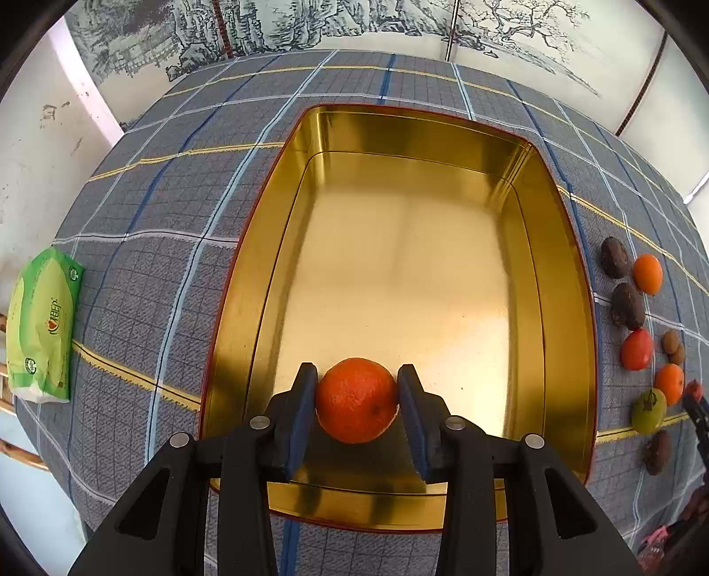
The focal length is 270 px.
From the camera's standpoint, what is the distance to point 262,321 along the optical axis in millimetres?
151

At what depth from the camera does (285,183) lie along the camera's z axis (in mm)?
154

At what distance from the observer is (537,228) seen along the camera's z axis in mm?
159

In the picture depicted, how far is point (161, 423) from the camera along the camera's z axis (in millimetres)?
127

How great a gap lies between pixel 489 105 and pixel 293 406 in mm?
386

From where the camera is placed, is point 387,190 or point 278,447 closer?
point 278,447

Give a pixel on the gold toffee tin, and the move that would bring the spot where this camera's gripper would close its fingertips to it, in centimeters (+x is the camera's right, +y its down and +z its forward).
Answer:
[563, 284], offset (12.4, -4.4, -0.3)

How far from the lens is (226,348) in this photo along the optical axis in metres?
0.107

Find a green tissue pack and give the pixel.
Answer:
[42,328]

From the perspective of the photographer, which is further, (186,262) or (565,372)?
(186,262)

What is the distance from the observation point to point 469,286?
160 mm

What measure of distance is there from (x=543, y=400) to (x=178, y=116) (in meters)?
0.508

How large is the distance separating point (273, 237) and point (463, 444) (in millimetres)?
142

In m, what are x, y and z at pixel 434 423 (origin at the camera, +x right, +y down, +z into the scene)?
(0.024, 0.038, 0.076)

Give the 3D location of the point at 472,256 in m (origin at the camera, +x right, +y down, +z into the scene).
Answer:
(0.077, -0.029, 0.168)

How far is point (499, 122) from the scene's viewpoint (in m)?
0.238

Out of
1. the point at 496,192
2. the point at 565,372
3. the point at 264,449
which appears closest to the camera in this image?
the point at 264,449

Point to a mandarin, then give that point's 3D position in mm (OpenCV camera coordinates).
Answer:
(357, 401), at (1, 39, 101)

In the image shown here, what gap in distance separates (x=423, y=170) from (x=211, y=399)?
0.684 ft

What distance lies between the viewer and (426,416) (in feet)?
0.260
